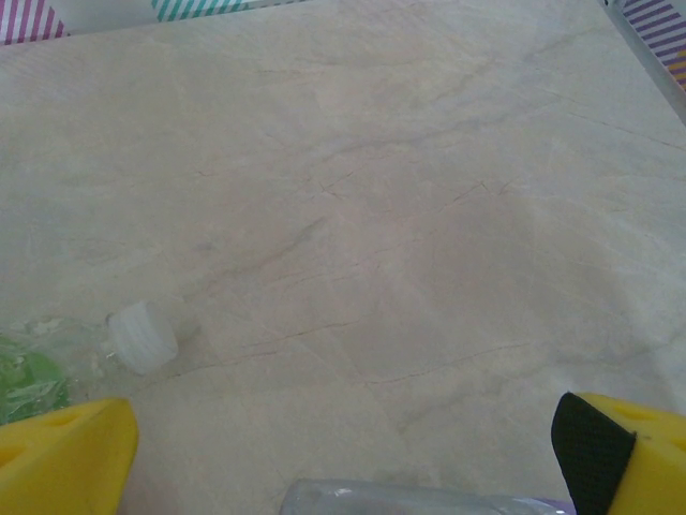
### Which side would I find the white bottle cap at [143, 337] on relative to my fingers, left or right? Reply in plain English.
Hmm, left.

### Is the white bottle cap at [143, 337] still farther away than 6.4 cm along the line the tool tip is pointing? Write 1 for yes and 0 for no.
1

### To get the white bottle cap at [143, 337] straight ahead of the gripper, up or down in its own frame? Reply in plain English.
Move the gripper down.

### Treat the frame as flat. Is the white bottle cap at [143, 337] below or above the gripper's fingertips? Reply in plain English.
The white bottle cap at [143, 337] appears above the gripper's fingertips in the frame.

